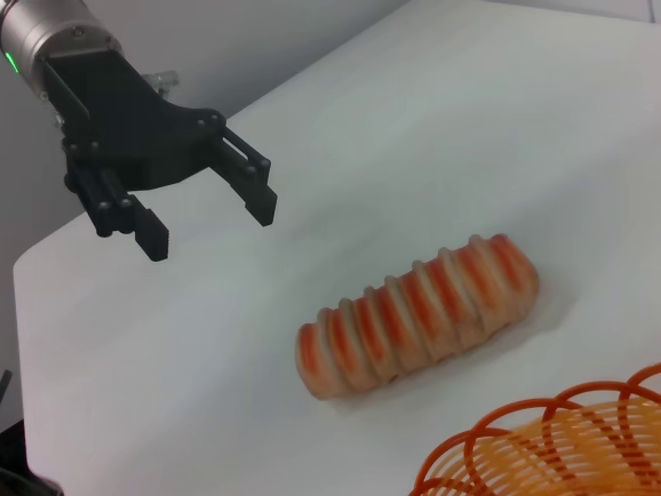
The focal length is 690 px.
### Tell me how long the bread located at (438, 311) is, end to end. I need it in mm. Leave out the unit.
145

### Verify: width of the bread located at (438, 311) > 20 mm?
Yes.

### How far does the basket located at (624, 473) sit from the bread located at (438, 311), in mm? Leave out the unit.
128

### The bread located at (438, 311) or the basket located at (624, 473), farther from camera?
bread

